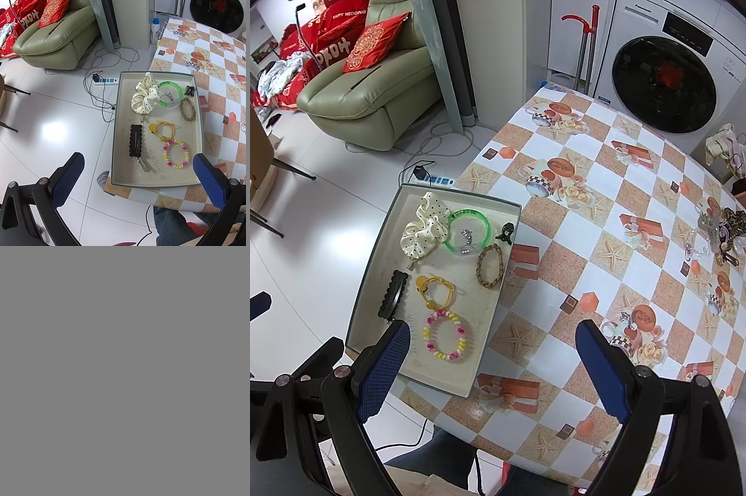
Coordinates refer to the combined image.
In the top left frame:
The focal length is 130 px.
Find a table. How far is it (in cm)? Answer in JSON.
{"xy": [217, 82], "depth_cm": 36.2}
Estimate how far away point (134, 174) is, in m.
0.287
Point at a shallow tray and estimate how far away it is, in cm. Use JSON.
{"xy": [118, 123], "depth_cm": 32.0}
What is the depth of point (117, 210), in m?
0.724
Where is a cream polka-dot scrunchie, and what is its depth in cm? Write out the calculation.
Location: (146, 98)
Edge pixels: (134, 111), (156, 81)
Size in pixels = √((156 - 134)² + (111 - 81)²) = 37 px
True size ≈ 9.4 cm
Depth = focal length · true size / size in pixels = 130 · 9.4 / 37 = 33.0 cm
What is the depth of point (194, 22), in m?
0.459
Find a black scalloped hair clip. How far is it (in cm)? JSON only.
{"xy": [136, 140], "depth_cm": 30.3}
